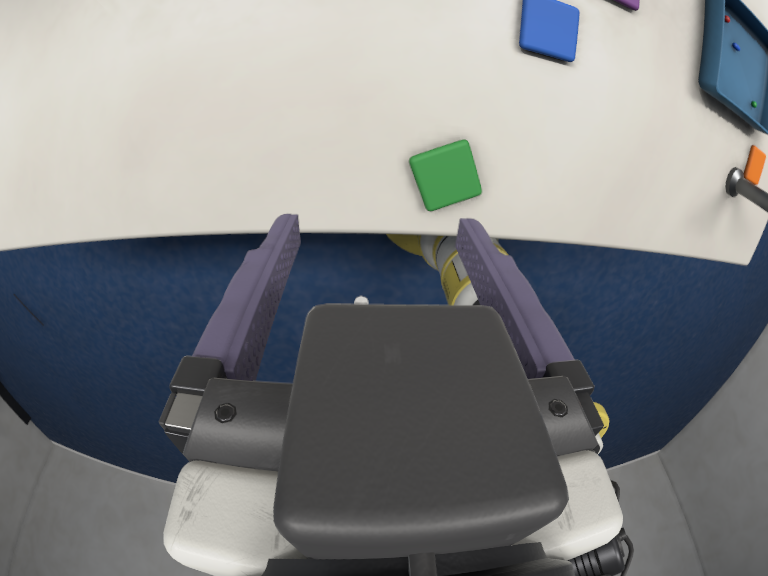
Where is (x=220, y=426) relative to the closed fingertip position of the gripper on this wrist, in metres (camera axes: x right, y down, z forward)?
(-0.028, 0.056, -0.113)

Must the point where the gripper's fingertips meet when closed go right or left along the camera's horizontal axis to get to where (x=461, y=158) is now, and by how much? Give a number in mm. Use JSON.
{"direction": "right", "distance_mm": 68}

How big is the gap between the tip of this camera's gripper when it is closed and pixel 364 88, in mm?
147

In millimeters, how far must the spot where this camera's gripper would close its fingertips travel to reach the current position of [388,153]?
132

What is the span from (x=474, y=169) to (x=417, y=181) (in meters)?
0.051

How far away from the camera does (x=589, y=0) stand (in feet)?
0.571

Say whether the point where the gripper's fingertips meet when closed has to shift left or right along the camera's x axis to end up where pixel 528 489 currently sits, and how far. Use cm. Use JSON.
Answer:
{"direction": "right", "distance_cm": 1.7}

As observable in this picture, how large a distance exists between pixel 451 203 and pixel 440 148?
0.051 metres

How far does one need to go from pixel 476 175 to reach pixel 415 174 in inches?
2.13

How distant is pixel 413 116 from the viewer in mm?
249

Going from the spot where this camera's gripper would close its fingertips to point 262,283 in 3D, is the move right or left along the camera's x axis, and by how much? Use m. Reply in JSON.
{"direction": "left", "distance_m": 0.039}

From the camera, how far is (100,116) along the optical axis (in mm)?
213

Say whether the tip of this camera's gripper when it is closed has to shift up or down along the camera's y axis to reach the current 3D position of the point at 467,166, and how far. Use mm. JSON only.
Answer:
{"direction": "up", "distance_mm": 74}

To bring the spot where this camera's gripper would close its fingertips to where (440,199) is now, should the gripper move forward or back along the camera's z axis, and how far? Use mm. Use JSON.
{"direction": "forward", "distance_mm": 117}

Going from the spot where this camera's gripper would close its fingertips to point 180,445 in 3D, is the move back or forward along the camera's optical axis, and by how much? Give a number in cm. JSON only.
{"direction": "back", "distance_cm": 10.3}

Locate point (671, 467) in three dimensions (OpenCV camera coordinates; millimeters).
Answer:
(3894, 2431, 2817)

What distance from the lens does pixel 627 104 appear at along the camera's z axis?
0.230 metres

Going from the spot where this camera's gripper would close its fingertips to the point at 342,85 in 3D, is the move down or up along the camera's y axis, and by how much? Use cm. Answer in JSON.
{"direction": "up", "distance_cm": 13.3}

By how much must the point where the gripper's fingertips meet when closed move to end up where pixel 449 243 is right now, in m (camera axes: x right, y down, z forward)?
(0.141, -0.065, 0.525)

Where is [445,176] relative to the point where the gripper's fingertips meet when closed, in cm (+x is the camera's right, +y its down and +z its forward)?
(5.5, -6.6, 10.5)
